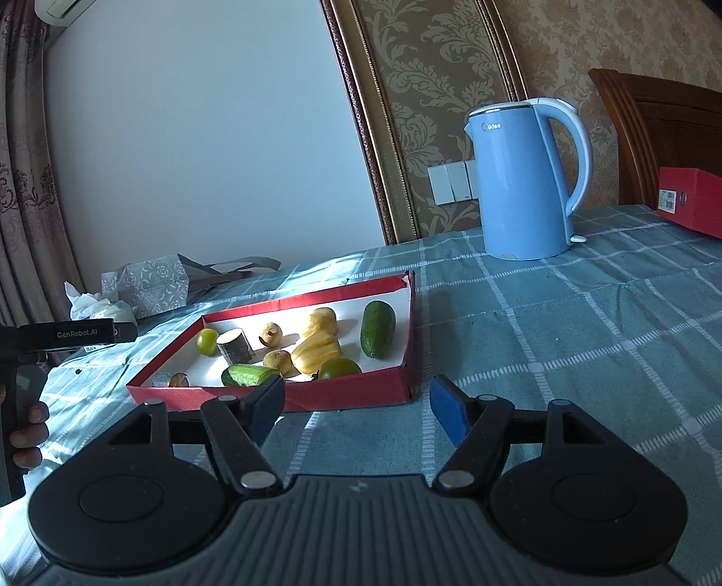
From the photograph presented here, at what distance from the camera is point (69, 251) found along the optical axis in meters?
0.999

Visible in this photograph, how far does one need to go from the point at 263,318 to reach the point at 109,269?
101.3 cm

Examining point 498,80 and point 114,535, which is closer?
point 114,535

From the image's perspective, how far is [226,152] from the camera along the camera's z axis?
82.0 cm

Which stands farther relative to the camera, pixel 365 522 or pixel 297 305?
pixel 297 305

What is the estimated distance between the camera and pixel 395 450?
0.201 m

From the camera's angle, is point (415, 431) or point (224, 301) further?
point (224, 301)

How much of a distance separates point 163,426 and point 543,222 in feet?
1.600

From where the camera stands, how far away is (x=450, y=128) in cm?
66.3

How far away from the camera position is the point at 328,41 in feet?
2.174

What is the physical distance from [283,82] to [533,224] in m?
0.700

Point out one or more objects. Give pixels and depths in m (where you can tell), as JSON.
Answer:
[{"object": "red tray", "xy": [361, 393], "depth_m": 0.240}, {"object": "small brown fruit", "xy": [271, 335], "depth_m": 0.371}, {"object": "red box", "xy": [690, 203]}, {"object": "dark green cucumber", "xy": [378, 328], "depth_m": 0.304}, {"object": "round green fruit", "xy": [207, 341], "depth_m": 0.394}, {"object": "blue kettle", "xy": [523, 180], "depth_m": 0.410}]

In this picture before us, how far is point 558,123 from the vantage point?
61.3 cm

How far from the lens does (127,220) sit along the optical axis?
0.943 m

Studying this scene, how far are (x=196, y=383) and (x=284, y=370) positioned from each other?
4.72 inches

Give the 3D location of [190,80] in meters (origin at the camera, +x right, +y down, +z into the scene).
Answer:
(-0.492, -0.646, 0.747)

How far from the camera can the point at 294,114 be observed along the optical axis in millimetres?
755

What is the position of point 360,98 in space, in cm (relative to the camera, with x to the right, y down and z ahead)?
(0.7, -44.7, 65.2)
